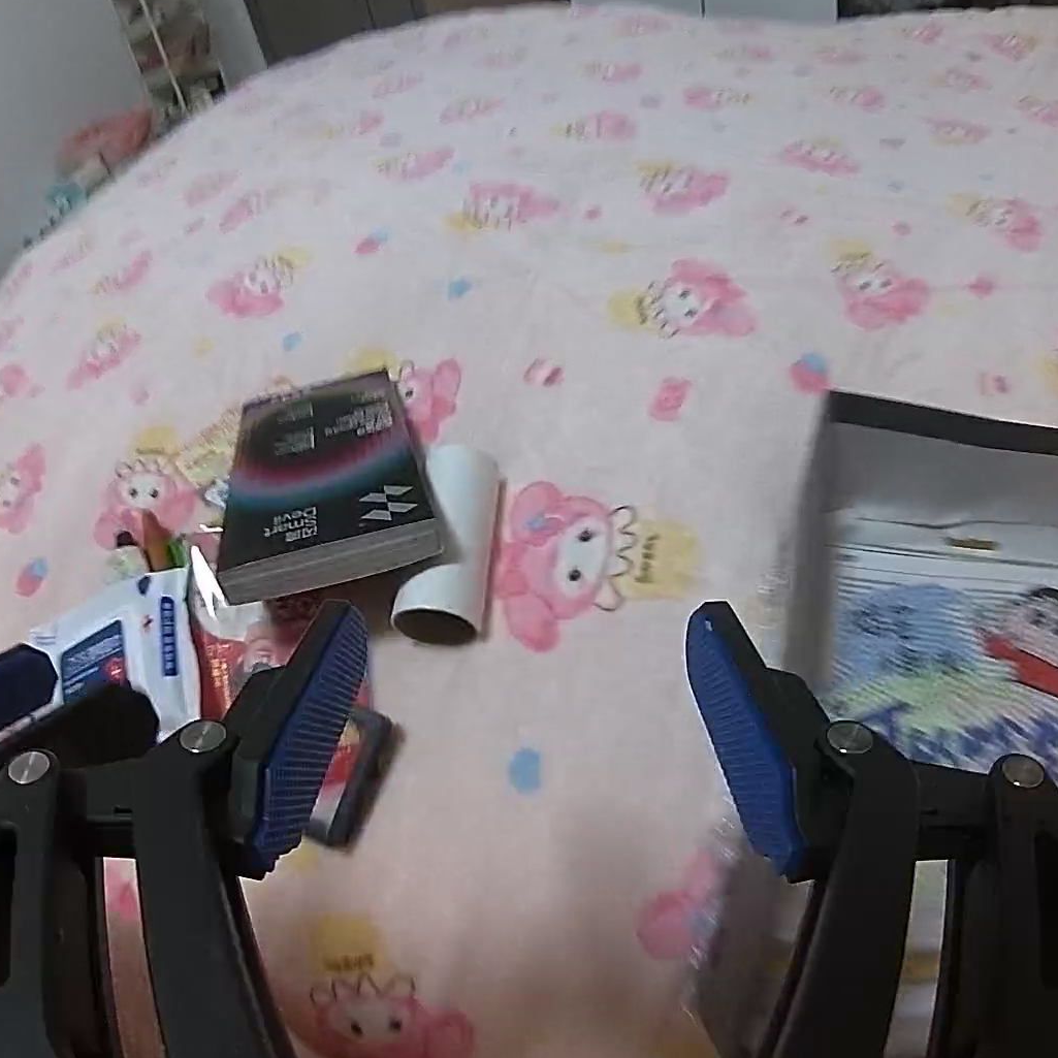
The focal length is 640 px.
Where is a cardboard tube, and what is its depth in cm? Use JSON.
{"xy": [451, 555], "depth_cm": 28.8}
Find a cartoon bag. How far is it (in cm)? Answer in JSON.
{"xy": [978, 669], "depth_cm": 20.1}
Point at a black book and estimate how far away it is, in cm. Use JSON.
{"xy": [327, 493], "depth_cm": 29.3}
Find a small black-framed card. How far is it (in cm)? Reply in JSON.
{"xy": [353, 782], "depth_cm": 24.9}
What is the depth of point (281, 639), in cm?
28.7
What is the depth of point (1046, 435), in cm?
19.9
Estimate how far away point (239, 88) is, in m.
1.068
